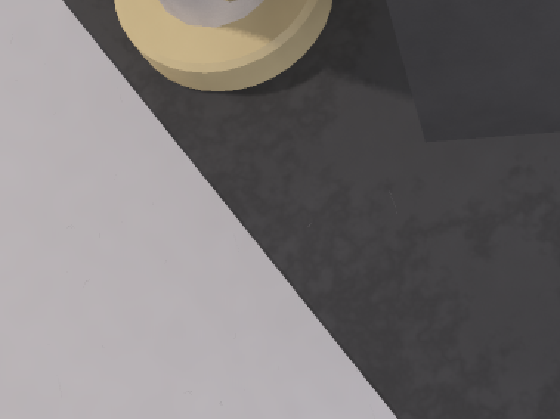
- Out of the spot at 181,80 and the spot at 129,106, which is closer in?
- The spot at 181,80
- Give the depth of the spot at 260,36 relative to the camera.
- 585 millimeters
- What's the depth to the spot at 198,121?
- 617 millimeters
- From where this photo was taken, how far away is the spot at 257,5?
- 592 millimeters
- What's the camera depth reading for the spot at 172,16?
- 605 millimeters
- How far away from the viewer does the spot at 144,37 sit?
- 605 millimeters
